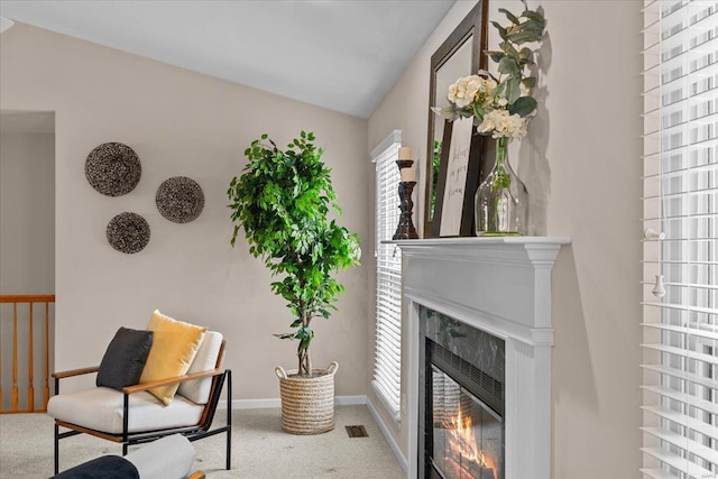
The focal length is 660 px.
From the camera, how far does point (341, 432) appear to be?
4.73m

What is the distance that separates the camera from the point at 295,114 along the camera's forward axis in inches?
216

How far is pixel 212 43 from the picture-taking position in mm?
4512

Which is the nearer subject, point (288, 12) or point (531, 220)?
point (531, 220)

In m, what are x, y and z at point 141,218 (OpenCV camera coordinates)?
(-1.74, -0.17, 5.29)

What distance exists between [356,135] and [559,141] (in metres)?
3.85

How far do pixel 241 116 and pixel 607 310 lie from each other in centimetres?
436

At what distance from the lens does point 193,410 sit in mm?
3732

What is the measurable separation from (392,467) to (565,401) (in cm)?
245

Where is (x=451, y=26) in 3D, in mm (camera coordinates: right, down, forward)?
(420, -967, 2984)

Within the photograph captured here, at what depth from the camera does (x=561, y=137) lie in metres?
1.81

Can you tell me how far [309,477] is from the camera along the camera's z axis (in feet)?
12.6

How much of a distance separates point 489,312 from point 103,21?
380 cm

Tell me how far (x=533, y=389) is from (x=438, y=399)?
1246 millimetres

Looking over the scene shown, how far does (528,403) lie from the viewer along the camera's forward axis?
6.13 feet

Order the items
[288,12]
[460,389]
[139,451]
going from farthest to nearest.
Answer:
[288,12] → [460,389] → [139,451]

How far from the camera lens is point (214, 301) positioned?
213 inches

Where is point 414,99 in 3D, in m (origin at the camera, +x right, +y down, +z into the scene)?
(0.32, -0.80, 3.77)

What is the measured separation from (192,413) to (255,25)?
7.51 ft

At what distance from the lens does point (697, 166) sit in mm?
1259

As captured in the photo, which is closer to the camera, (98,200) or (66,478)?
(66,478)

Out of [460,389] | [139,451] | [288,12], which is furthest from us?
[288,12]

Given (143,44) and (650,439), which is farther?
(143,44)
